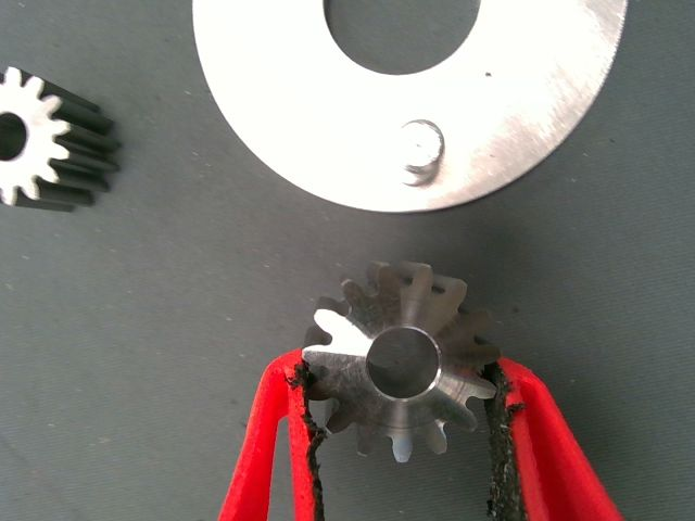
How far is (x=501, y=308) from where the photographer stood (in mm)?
140

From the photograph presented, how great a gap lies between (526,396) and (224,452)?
0.115m

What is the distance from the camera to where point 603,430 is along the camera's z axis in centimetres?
13.9

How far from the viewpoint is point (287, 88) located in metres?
0.139

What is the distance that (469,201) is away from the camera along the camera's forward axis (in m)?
0.139

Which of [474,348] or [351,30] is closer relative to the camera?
[474,348]

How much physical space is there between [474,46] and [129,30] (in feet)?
0.391

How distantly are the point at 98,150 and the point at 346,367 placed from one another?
4.76 inches

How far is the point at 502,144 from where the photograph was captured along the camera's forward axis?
0.133 m

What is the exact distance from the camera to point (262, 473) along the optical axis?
0.231 feet

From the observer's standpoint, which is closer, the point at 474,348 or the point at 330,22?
the point at 474,348

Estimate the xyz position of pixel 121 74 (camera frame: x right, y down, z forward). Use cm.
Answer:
(-8.3, -6.8, 14.9)

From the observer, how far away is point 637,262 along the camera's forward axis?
0.446ft

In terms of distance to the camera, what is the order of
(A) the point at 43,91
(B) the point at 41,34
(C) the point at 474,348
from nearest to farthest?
(C) the point at 474,348 → (A) the point at 43,91 → (B) the point at 41,34

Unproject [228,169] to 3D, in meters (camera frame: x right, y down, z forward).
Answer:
(-0.044, -0.033, 0.147)

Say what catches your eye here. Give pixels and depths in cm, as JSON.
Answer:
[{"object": "loose gear", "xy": [43, 136], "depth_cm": 12.7}, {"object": "bare pin", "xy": [421, 145], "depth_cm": 11.4}]

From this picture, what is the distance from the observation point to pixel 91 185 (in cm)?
14.3

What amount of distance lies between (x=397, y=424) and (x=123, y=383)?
0.385 feet
